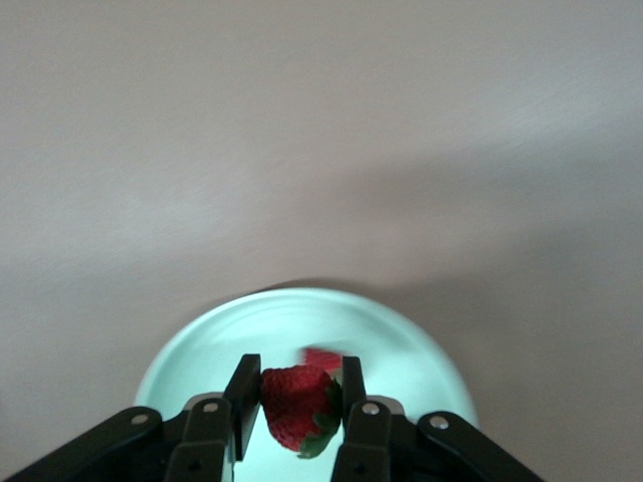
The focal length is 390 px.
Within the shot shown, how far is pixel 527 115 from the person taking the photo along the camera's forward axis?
0.23m

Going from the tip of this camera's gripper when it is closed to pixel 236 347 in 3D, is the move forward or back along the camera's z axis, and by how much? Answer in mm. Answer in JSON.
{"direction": "forward", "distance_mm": 76}

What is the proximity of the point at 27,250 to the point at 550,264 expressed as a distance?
1.072 ft

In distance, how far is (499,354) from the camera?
24.1cm

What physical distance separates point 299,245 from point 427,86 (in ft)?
0.39

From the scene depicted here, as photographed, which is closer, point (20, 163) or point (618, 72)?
point (618, 72)

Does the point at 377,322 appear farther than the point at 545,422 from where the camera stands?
No

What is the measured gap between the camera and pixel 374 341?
9.10 inches

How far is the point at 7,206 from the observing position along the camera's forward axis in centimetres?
24.4

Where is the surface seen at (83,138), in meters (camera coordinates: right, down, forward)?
(-0.148, -0.066, 0.237)

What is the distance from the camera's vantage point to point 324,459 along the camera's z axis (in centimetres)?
24.7

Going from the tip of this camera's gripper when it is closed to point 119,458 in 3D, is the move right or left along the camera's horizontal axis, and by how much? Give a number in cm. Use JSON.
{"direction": "left", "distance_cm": 4.1}

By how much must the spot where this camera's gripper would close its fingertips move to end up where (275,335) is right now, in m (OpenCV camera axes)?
(-0.019, -0.007, 0.073)

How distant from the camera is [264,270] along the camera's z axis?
24.2 centimetres

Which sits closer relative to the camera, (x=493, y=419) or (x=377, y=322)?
(x=377, y=322)

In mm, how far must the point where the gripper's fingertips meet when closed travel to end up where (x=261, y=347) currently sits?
80

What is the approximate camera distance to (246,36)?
226 millimetres

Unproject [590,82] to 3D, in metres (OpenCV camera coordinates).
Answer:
(0.152, -0.093, 0.221)

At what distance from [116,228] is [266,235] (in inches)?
3.76

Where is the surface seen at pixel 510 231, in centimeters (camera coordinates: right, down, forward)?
(11.2, -0.8, 23.3)

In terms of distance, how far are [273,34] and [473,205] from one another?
0.15 m

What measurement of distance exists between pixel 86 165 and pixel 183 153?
6.2 centimetres

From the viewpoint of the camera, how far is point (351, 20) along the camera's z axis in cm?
22.3

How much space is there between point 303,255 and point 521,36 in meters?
0.18

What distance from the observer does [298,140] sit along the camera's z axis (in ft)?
0.76
